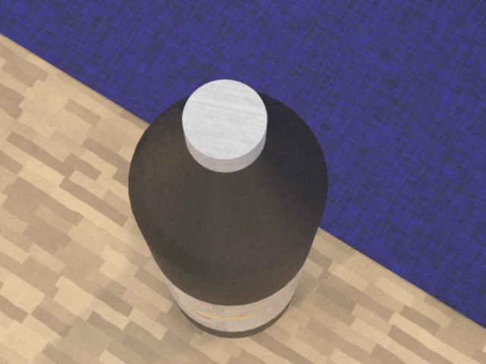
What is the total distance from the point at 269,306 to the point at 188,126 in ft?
0.670

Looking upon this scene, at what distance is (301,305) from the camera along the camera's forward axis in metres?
0.604

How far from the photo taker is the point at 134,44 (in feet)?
5.308

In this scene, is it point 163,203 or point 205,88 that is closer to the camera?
point 205,88

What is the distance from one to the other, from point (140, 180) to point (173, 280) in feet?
0.253

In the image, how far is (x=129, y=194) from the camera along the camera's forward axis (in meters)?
0.384

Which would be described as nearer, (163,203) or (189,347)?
(163,203)

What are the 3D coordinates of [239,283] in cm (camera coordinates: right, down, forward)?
(-0.2, 4.5, 38.7)

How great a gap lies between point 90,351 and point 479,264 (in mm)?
1041

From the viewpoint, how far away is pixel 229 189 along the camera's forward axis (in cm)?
33.5

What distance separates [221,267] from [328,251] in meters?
0.256

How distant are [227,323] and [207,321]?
0.050ft

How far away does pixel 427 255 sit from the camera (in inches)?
59.40

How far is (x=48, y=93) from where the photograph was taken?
64.8cm

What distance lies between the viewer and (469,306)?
1.484 metres

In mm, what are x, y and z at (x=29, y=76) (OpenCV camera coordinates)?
(-157, -78, 651)

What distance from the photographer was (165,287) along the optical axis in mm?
608

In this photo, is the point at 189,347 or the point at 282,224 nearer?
the point at 282,224

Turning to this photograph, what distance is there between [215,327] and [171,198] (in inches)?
8.53

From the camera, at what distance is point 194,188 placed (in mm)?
340

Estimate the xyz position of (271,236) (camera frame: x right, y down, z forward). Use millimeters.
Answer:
(12, 23, 362)

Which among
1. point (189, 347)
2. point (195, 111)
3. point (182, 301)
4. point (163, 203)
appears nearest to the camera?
point (195, 111)

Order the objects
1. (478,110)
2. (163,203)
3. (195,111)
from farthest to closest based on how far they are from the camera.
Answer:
(478,110) > (163,203) > (195,111)
